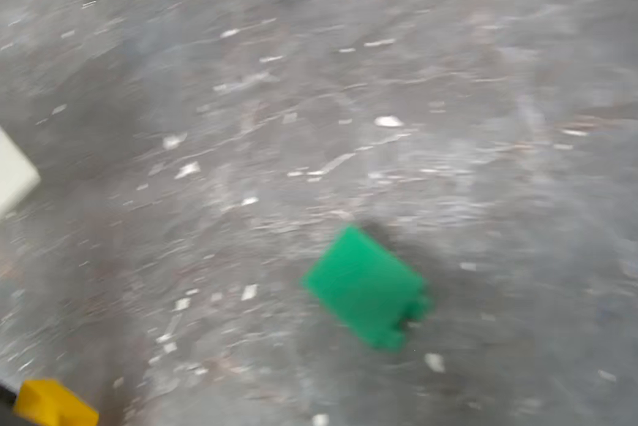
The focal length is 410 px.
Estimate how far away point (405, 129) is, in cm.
19.5
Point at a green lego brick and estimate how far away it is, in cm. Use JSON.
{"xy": [367, 286], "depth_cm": 16.3}
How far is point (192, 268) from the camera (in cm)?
21.3
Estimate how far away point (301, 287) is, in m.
0.19
